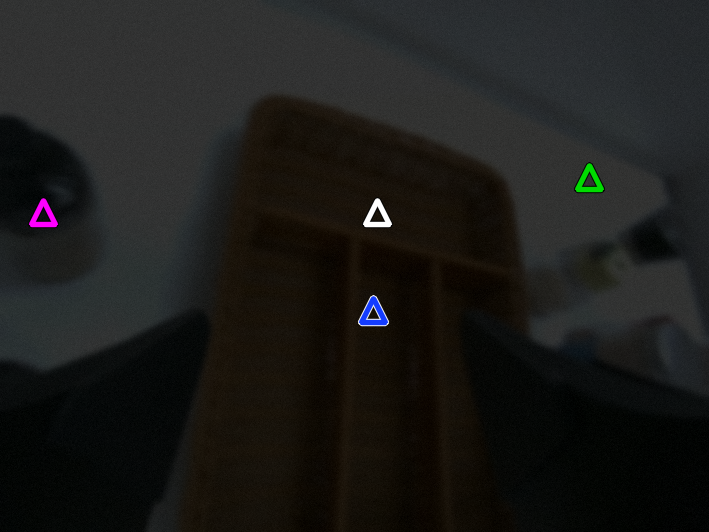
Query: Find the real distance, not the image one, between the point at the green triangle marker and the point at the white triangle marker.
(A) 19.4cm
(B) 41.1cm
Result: B
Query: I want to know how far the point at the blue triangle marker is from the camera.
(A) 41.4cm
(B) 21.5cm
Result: A
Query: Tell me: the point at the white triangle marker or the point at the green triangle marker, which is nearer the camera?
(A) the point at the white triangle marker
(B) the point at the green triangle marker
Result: A
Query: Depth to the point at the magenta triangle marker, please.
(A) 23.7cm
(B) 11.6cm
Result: A
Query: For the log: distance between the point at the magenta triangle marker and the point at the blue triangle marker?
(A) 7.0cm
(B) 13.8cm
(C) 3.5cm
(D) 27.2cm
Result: D
